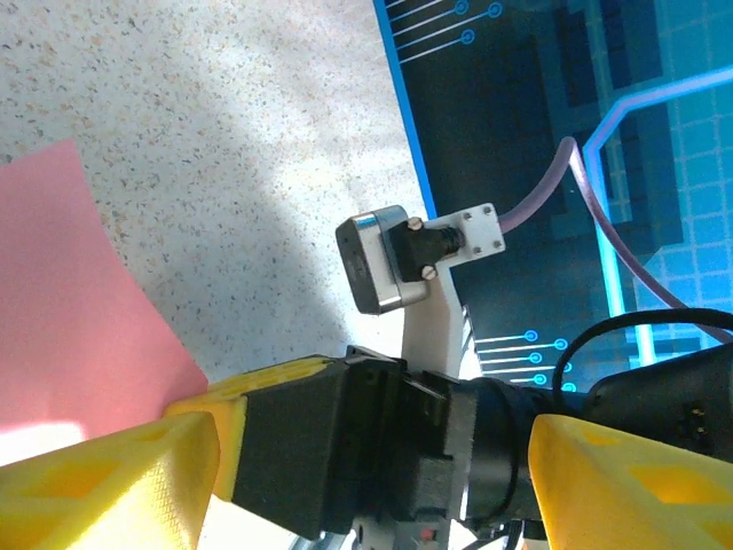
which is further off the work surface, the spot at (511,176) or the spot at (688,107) The spot at (688,107) is higher.
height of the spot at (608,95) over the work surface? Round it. Its height is 24 cm.
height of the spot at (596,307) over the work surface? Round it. Its height is 18 cm.
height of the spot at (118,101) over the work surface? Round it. Its height is 0 cm.
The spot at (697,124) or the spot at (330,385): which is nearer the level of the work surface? The spot at (330,385) is lower.
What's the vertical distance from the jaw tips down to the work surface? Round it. I'd estimate 13 cm.
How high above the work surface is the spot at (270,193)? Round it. Its height is 0 cm.
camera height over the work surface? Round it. It's 17 cm up.
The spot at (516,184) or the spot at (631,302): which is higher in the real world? The spot at (631,302) is higher.
